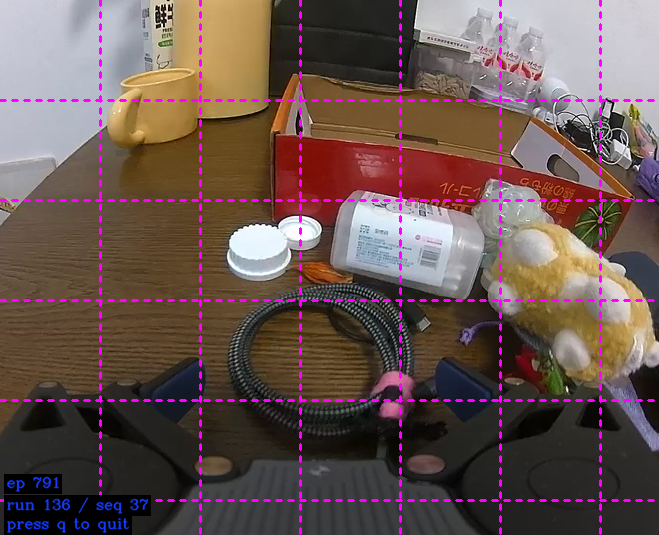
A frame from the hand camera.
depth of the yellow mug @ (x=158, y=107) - 35.1 cm
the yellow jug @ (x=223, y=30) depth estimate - 37.2 cm
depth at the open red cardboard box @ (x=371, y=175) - 23.9 cm
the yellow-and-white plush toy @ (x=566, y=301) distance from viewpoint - 14.2 cm
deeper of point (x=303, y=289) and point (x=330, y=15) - point (x=330, y=15)
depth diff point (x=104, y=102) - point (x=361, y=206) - 43.3 cm
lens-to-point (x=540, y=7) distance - 52.3 cm
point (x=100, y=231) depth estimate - 24.7 cm
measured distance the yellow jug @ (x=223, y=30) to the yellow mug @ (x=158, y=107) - 13.5 cm
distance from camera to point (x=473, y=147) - 45.2 cm
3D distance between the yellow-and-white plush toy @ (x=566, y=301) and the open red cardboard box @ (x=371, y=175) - 14.8 cm
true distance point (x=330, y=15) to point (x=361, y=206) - 47.2 cm
